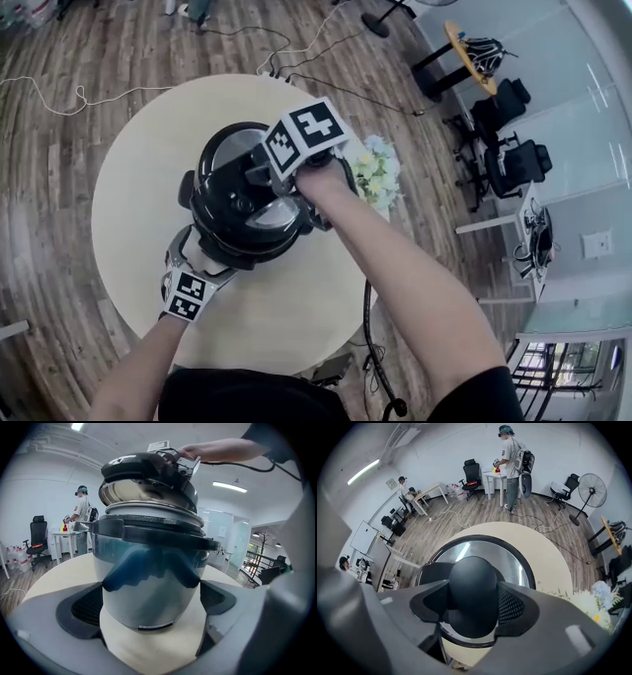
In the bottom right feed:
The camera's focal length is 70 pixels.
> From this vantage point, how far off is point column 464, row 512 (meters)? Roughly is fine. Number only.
1.98
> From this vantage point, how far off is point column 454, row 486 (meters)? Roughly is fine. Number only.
2.13
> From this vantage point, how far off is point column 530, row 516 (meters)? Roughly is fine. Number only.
1.41
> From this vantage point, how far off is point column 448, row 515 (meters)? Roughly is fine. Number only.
2.09
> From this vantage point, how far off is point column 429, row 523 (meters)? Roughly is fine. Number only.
2.18
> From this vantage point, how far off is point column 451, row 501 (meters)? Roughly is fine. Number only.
2.53
